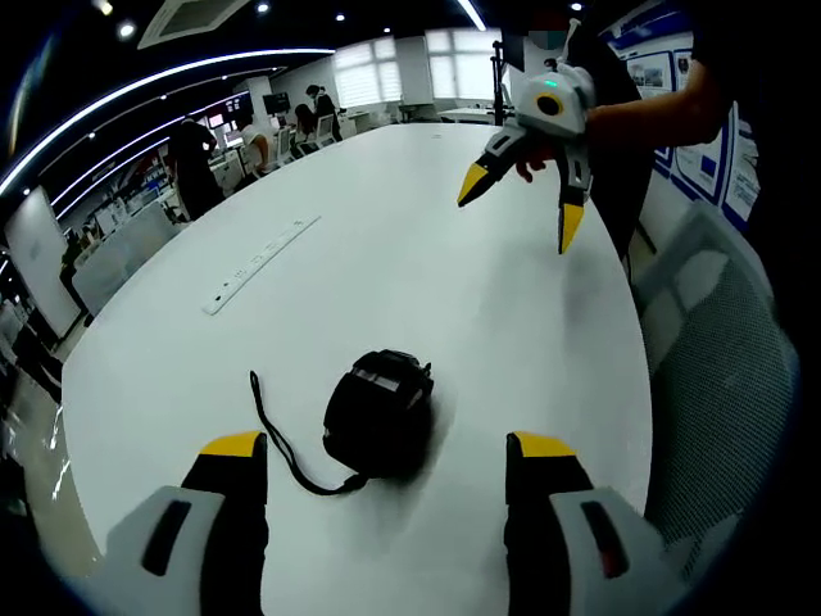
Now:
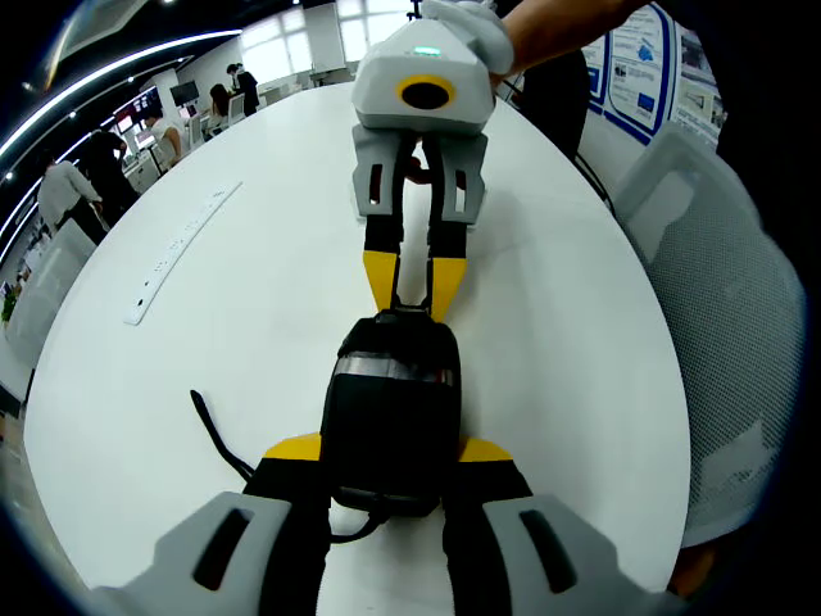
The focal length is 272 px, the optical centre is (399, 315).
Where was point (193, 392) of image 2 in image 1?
[252, 372]
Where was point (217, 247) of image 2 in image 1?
[293, 270]
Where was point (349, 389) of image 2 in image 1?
[349, 389]
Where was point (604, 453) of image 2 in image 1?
hidden
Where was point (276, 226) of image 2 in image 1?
[343, 266]
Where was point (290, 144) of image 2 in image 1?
[369, 186]
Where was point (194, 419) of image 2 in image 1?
[247, 394]
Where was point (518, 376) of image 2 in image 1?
[487, 422]
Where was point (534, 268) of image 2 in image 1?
[534, 340]
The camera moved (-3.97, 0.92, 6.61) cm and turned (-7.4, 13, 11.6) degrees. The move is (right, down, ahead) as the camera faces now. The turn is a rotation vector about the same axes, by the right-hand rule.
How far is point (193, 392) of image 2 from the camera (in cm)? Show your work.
In image 1: (252, 372)
Lens distortion: too large to triangulate
Depth by eye ≈ 15.9 cm
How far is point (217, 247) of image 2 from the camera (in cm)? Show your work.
In image 1: (293, 270)
Lens distortion: too large to triangulate
Depth by eye ≈ 26.6 cm
